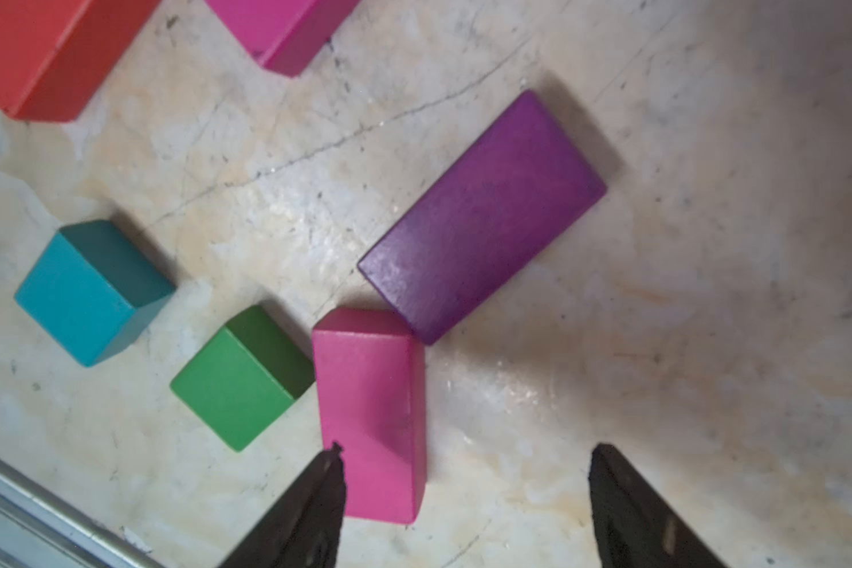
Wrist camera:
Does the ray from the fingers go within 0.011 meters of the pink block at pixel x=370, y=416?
Nope.
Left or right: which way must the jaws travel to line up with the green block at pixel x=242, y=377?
Left!
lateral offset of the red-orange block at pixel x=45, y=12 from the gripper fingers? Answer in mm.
Looks like 103 millimeters left.
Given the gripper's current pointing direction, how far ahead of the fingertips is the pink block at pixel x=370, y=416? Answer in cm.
1.6 centimeters or so.
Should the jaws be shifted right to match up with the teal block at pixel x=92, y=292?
Nope.
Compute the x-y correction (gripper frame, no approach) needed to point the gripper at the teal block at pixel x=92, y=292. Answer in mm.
Shift 108 millimeters left and 30 millimeters up.
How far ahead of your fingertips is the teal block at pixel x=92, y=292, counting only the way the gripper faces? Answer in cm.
Something like 3.3 centimeters.
